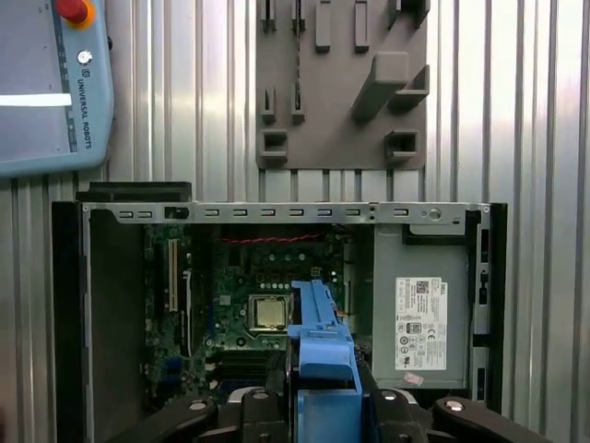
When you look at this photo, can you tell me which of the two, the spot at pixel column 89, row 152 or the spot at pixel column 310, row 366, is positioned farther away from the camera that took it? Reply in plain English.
The spot at pixel column 89, row 152 is further away.
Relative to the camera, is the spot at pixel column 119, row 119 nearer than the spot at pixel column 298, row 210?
No
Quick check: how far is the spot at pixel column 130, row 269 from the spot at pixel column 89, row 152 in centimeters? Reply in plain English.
About 14.4cm, straight-line.
